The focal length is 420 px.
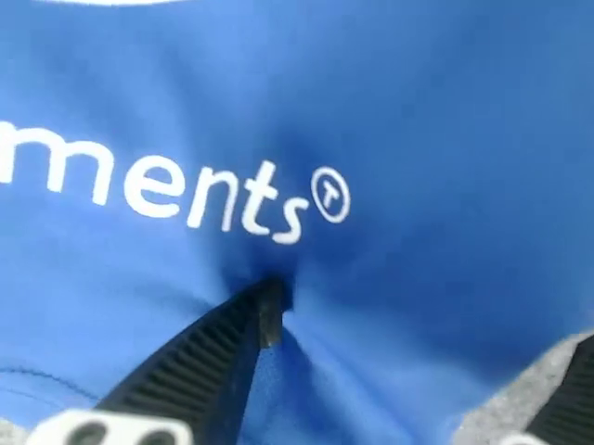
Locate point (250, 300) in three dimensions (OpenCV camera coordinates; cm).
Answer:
(-1.6, 2.2, 11.8)

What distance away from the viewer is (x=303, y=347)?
0.453 feet

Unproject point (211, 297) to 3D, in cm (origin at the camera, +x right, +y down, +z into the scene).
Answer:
(-3.0, 2.4, 13.3)

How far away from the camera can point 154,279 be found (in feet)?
0.427

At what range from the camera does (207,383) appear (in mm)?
90

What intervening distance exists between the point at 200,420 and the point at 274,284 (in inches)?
2.04

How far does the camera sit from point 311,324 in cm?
13.6

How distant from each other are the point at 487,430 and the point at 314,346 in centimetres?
6.8

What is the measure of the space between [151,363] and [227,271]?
1.71 inches

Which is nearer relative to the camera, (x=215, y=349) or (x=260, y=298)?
(x=215, y=349)

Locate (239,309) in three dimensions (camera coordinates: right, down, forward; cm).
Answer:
(-1.8, 2.3, 11.3)

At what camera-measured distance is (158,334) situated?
0.449 ft

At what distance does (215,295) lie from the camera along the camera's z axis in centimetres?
13.3

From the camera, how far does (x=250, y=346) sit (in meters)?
0.110

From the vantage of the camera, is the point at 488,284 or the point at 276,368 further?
the point at 276,368

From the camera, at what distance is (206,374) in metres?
0.092

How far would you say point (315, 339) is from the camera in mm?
137

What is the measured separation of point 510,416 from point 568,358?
0.097 ft

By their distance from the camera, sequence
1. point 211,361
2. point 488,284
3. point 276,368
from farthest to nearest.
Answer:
point 276,368 → point 488,284 → point 211,361

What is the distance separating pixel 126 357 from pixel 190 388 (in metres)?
0.063

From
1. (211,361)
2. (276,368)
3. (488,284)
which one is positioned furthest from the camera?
(276,368)

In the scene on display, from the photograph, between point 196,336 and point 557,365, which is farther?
point 557,365

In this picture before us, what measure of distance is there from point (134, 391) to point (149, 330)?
0.054 meters
